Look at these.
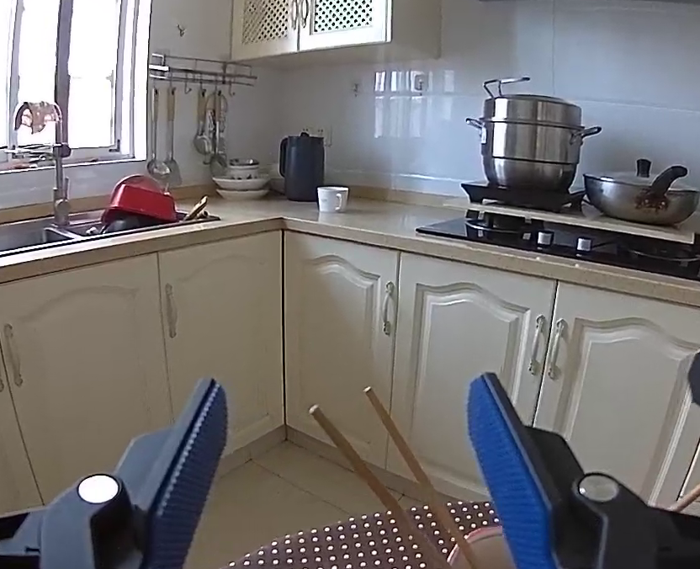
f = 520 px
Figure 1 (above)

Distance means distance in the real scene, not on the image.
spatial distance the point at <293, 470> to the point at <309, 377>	31 centimetres
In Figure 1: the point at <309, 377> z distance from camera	157 centimetres
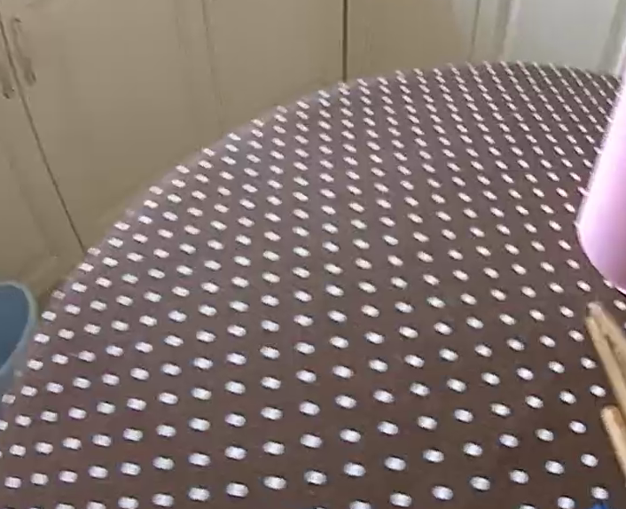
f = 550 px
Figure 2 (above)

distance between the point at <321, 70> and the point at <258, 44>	25 centimetres
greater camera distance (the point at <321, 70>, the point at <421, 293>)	the point at <321, 70>
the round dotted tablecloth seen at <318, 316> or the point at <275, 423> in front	the point at <275, 423>
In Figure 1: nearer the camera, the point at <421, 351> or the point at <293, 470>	the point at <421, 351>
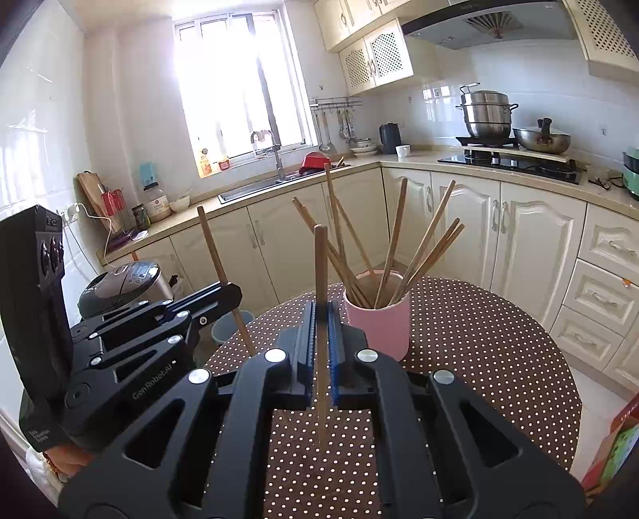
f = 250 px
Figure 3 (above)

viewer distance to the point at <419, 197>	127 centimetres
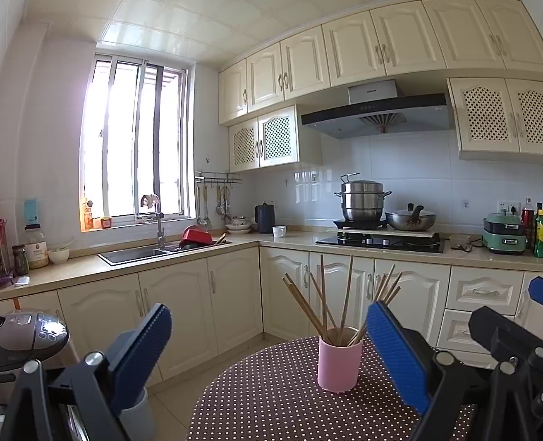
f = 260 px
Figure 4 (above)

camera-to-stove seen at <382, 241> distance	133 centimetres
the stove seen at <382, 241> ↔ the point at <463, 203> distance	68 centimetres
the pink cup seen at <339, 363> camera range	37 centimetres
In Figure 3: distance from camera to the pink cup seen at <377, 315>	26 centimetres
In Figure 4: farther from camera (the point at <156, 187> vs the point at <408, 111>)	the point at <156, 187>
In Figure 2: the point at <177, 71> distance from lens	117 centimetres
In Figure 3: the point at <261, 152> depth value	163 centimetres
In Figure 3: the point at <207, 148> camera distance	155 centimetres
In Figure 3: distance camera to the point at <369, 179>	148 centimetres
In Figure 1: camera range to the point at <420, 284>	126 centimetres
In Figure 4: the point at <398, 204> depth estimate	161 centimetres
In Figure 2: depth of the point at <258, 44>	129 centimetres
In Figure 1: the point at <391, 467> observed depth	142 centimetres
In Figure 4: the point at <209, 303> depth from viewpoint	145 centimetres
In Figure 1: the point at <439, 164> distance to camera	175 centimetres
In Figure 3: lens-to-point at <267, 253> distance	132 centimetres
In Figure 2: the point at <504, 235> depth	24 centimetres
